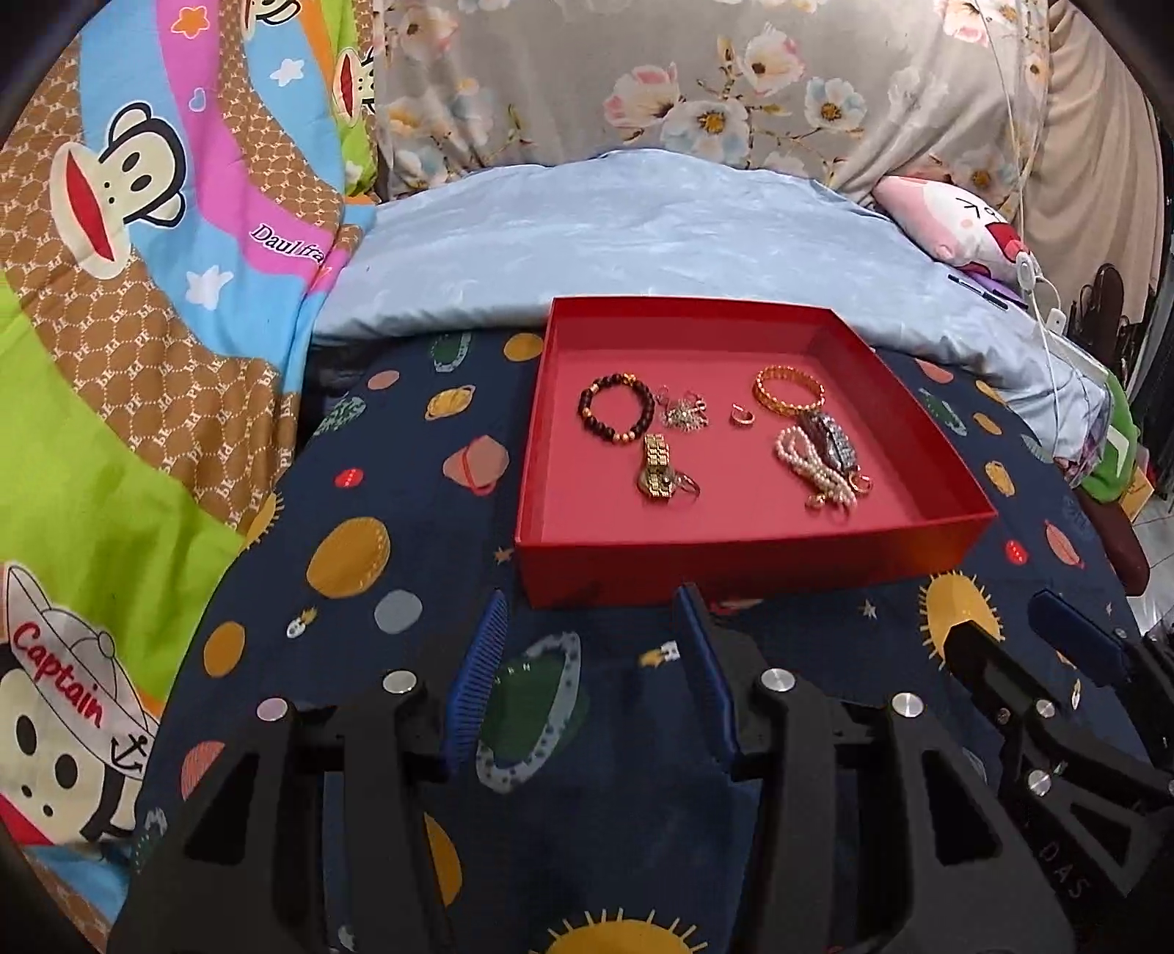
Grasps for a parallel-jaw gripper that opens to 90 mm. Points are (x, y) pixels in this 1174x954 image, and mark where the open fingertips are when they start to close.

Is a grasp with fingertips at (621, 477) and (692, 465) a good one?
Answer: Yes

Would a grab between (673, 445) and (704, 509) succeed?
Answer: No

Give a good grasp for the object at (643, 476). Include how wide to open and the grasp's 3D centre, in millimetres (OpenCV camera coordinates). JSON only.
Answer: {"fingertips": [[610, 467], [710, 480]], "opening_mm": 57, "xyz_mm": [41, -2, 254]}

